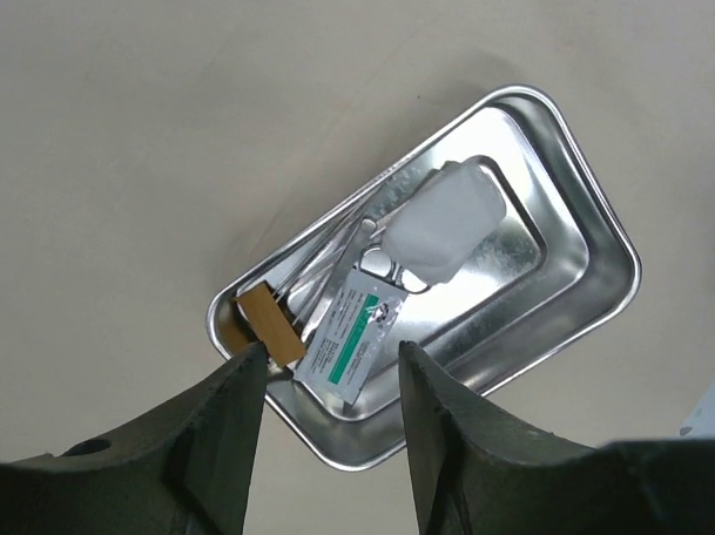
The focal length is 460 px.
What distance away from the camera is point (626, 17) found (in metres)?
0.271

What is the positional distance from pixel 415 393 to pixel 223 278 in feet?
0.741

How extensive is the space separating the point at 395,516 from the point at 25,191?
0.365 m

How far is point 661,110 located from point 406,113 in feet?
0.536

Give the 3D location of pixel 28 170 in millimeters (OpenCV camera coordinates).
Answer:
(-206, -61, 284)

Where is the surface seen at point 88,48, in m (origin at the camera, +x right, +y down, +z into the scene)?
(-0.157, -0.127, 0.265)

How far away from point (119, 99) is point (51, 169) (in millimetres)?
64

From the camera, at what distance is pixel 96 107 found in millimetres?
275

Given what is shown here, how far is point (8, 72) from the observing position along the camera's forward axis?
0.267 metres

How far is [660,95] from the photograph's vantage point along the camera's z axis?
11.26 inches

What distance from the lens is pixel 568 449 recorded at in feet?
0.221

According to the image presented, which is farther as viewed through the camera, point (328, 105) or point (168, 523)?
point (328, 105)

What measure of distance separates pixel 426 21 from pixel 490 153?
0.087 meters

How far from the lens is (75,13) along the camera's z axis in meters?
0.259

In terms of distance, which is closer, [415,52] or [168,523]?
[168,523]

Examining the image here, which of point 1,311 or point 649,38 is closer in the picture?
point 649,38

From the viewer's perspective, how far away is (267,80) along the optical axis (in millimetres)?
274

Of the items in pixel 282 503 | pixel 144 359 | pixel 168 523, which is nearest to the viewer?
pixel 168 523

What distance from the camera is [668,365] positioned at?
0.348 metres

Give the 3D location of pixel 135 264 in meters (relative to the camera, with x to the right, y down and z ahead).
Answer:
(-0.148, -0.002, 0.305)

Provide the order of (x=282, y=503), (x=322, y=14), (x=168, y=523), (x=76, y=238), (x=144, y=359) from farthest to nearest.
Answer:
1. (x=282, y=503)
2. (x=144, y=359)
3. (x=76, y=238)
4. (x=322, y=14)
5. (x=168, y=523)

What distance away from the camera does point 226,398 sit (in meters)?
0.097

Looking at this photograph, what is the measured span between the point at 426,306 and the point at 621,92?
0.604 ft
